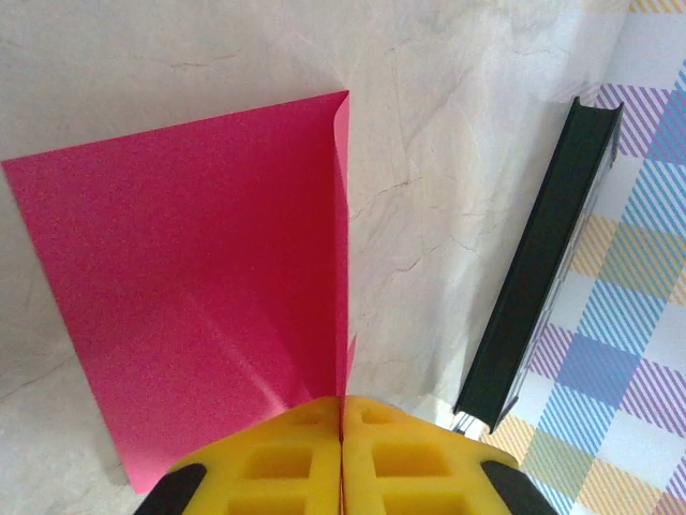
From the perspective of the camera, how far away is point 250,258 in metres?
0.120

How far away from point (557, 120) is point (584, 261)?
30.0cm

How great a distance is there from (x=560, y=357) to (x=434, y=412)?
37.3 centimetres

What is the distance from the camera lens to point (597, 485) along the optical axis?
643mm

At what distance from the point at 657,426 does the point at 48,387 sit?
748 millimetres

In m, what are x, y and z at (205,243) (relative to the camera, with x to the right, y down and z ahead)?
(-0.033, -0.004, 0.106)

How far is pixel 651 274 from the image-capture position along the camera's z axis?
57.0cm

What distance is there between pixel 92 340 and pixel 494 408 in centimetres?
43.3

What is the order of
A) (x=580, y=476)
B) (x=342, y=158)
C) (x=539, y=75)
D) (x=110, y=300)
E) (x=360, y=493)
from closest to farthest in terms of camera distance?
1. (x=360, y=493)
2. (x=110, y=300)
3. (x=342, y=158)
4. (x=539, y=75)
5. (x=580, y=476)

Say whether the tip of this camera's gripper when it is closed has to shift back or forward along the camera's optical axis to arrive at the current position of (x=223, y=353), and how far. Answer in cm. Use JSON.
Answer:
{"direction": "forward", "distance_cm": 3.1}

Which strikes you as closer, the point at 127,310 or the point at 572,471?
the point at 127,310

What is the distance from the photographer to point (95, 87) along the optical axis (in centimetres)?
7.5

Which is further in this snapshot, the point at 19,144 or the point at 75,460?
the point at 75,460

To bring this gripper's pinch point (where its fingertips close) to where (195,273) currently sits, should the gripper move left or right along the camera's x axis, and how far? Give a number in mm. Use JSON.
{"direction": "left", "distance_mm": 37}

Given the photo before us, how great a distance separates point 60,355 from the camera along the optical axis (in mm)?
87

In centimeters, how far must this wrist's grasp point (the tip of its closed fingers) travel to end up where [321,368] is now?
7.6

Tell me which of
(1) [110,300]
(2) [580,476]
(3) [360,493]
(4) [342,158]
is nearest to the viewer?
(3) [360,493]

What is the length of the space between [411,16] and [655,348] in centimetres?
63.6

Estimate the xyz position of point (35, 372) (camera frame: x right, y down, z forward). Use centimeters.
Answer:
(-6.1, 2.3, 8.4)

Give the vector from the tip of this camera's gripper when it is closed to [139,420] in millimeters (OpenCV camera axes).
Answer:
(-52, 7, 16)

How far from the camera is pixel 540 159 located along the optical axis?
0.390m

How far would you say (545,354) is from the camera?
665mm

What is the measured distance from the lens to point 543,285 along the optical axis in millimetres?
427

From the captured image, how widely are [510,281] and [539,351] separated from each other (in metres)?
0.295

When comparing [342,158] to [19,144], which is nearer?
[19,144]

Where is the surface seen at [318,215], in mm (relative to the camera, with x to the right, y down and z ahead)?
(-6, -14, 137)

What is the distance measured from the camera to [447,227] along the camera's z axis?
0.814 ft
